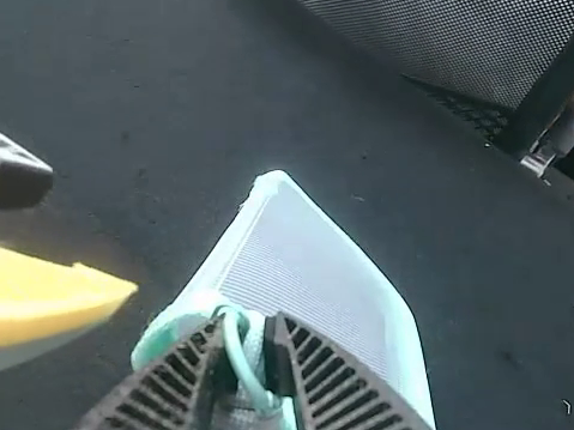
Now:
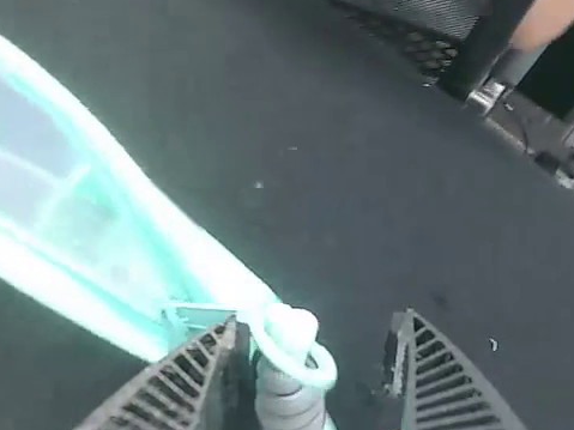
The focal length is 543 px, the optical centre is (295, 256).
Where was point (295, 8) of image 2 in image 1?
[362, 72]
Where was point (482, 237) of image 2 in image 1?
[549, 301]
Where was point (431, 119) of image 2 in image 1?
[494, 181]
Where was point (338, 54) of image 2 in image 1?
[402, 115]
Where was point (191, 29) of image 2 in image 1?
[263, 83]
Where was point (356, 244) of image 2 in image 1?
[420, 297]
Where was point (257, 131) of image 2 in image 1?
[322, 179]
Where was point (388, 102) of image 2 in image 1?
[451, 162]
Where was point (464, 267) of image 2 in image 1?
[531, 330]
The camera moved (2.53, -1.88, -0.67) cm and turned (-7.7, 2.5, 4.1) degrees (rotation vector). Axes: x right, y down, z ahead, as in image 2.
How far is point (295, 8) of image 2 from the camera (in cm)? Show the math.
Match in image 1: (362, 72)
Lens distortion: small
Without the rotation = (362, 72) rotated by (7.7, -2.5, -4.1) degrees = (324, -17)
Shift in x = 324 − 295 = 29 px
Pixels from centre = 324 − 295 = 29 px
Depth = (focal length × move right − pixels from centre × move ahead) / shift = (543 × 2.53 − 29 × (-0.67)) / 29 = (1373.79 − (-19.43)) / 29 = 1393.22 / 29 = 48.0 cm
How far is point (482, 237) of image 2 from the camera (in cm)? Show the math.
Match in image 1: (549, 301)
Lens distortion: small
Without the rotation = (549, 301) rotated by (7.7, -2.5, -4.1) degrees = (521, 211)
Shift in x = 521 − 482 = 39 px
Pixels from centre = 521 − 295 = 226 px
Depth = (focal length × move right − pixels from centre × move ahead) / shift = (543 × 2.53 − 226 × (-0.67)) / 39 = (1373.79 − (-151.42)) / 39 = 1525.21 / 39 = 39.1 cm
